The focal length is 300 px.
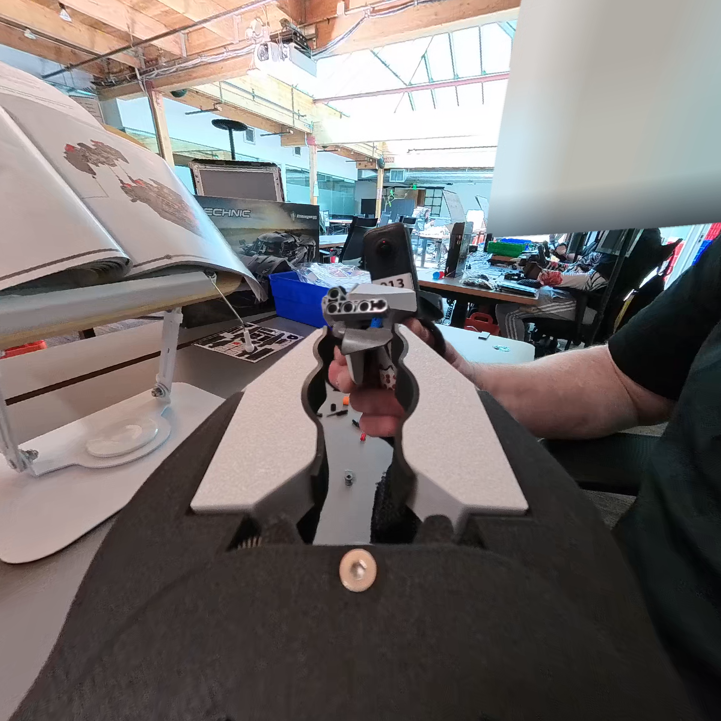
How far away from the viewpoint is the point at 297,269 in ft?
2.456

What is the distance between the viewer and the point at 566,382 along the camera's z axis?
33.7 cm

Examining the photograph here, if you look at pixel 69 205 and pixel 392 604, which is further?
pixel 69 205

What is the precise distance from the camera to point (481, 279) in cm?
176.6

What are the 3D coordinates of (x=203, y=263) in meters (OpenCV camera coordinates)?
(-0.158, -0.098, 0.304)

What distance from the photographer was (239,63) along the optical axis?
4357 mm

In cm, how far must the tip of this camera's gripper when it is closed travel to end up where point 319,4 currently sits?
574.2

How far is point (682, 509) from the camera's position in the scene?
0.197 metres

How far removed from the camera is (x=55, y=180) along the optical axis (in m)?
0.225

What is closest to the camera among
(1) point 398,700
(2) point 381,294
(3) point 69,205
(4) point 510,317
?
(1) point 398,700

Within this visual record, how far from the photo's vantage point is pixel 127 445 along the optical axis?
1.030 feet

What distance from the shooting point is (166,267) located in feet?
0.946

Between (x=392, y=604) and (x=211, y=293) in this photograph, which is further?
(x=211, y=293)

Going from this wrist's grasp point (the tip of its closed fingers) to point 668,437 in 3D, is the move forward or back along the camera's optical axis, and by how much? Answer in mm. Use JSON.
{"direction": "forward", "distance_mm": 90}

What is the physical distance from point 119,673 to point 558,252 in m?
2.953

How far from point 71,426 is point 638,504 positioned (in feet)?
1.864

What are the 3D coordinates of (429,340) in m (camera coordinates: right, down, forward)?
(0.051, -0.015, 0.226)

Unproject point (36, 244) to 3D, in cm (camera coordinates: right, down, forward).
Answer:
(-21.2, -7.6, 19.8)

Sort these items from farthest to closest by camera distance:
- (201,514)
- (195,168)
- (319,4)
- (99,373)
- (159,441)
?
(319,4), (195,168), (99,373), (159,441), (201,514)

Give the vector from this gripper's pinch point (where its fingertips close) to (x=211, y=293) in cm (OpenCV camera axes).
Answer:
(-16.5, -5.9, 18.4)

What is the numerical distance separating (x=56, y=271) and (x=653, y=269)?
7.814 ft

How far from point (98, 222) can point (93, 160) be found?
98 millimetres

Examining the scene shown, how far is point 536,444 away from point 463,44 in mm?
6329

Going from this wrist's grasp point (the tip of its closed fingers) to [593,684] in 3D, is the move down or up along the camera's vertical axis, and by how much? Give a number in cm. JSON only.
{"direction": "down", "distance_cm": 5.7}

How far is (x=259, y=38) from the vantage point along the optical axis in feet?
13.094

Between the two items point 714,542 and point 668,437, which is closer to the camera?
point 714,542

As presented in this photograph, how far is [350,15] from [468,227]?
3.891m
